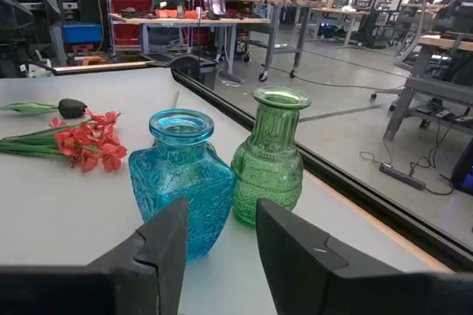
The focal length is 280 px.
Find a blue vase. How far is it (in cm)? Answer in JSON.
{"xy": [177, 169], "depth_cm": 19.8}
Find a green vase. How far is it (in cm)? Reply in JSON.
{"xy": [267, 163], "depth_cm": 25.4}
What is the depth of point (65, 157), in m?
0.393
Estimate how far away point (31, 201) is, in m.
0.313
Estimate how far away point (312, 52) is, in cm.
538.0
